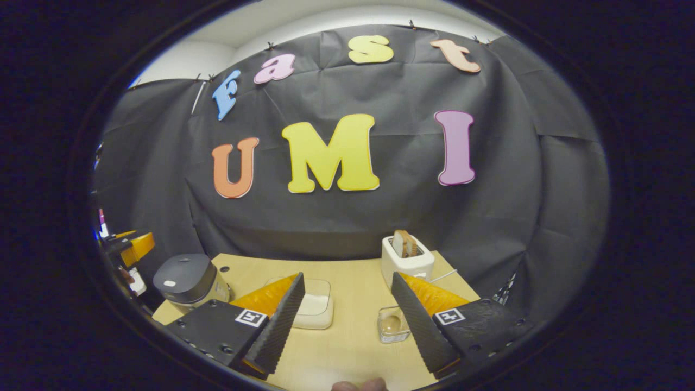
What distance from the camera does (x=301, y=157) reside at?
633mm

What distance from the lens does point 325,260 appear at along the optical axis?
777 mm

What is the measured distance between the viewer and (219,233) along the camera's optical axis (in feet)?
2.800

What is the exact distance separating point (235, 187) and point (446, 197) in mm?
906

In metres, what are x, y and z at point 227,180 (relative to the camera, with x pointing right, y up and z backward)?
(-0.580, 0.179, -0.742)

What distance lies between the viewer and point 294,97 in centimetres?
57.4

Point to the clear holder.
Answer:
[391,324]

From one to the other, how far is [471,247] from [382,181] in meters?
0.484

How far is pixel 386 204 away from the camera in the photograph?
24.23 inches

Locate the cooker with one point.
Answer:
[187,279]

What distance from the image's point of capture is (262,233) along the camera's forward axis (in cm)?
76.7

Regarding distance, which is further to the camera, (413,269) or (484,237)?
(484,237)

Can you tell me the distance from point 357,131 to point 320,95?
0.241 metres

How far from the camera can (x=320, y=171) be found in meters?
0.632

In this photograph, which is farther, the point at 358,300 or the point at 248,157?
the point at 248,157

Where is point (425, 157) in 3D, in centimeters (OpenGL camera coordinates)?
(27.6, 20.9, -53.4)

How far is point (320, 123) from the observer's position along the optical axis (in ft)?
1.911

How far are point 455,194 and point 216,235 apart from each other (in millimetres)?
1234

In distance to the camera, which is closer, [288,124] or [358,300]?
[358,300]
